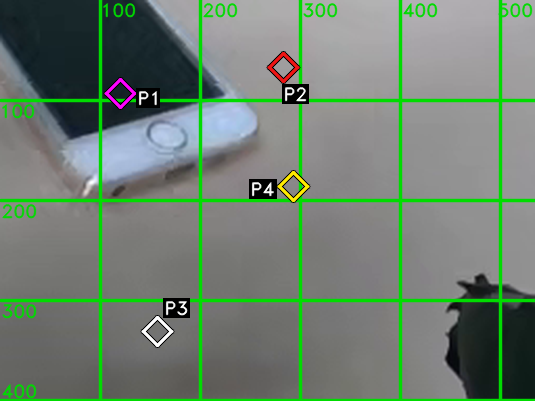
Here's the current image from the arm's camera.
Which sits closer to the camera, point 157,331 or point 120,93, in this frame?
point 157,331
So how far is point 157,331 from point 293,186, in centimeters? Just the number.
6.4
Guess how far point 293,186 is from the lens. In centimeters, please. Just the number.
22.0
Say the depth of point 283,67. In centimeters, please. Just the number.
25.0
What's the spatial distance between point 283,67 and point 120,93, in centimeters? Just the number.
5.7
